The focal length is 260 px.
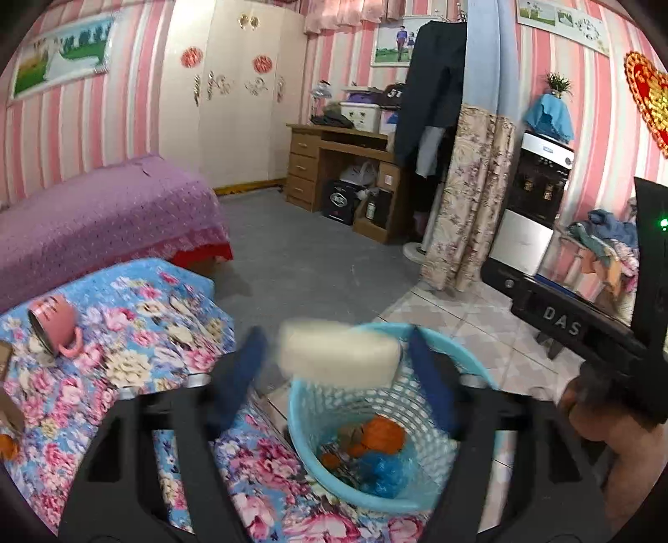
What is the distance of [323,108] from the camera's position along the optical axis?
215.2 cm

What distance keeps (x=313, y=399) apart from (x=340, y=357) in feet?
0.802

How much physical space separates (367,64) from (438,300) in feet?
7.036

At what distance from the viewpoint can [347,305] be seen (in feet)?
3.790

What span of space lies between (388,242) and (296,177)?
1027 millimetres

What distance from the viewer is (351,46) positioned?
6.096 ft

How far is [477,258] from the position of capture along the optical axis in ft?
3.860

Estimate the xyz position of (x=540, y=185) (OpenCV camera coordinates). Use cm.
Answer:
(123.8, -48.4, 112.2)

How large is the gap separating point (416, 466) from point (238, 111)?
2.708 metres

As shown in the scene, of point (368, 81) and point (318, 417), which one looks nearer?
point (318, 417)

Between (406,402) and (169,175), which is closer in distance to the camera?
(406,402)

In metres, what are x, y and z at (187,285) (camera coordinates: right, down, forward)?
(-0.261, 0.035, 0.407)

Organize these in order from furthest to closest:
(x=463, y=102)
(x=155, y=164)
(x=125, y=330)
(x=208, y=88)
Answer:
(x=208, y=88)
(x=155, y=164)
(x=463, y=102)
(x=125, y=330)

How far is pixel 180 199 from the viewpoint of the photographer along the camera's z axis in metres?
0.849

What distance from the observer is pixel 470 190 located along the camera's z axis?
98.8 centimetres

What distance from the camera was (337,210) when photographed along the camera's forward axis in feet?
6.613

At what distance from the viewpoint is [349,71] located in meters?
1.990
